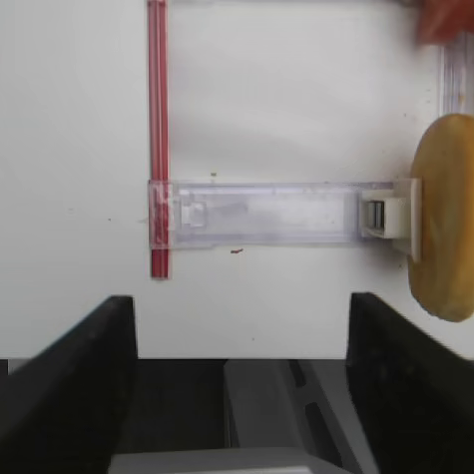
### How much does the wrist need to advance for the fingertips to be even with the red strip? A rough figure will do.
193 mm

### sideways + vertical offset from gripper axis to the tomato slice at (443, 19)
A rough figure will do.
Right 97 mm; up 72 mm

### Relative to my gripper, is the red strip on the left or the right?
Left

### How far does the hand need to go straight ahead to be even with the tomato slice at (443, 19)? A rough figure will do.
148 mm

